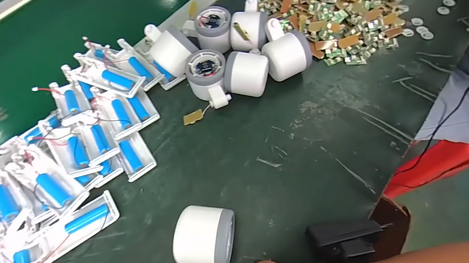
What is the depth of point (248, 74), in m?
0.308
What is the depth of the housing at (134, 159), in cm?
31.8
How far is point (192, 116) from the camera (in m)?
0.337
